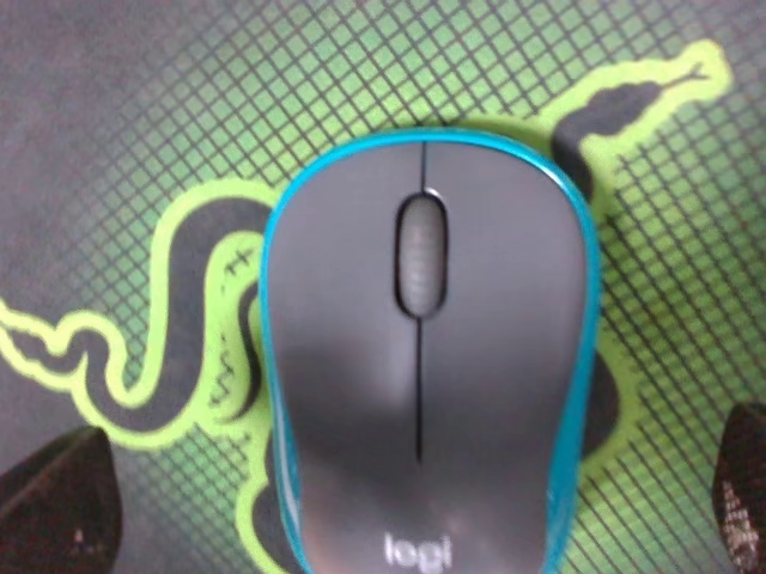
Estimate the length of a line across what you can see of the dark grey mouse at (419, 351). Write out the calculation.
Real span ≈ 5.4 cm
Edge pixels: (265, 351), (593, 351)
Span in pixels = 593 − 265 = 328 px
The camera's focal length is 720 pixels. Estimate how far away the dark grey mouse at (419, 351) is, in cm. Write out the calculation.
Distance from the camera = focal length × real span ÷ span in pixels = 720 × 5.4 ÷ 328 = 11.9 cm
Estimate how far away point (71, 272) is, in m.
0.148
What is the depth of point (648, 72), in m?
0.125
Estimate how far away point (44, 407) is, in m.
0.159
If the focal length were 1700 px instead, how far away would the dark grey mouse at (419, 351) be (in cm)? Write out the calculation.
Distance from the camera = focal length × real span ÷ span in pixels = 1700 × 5.4 ÷ 328 = 28.0 cm
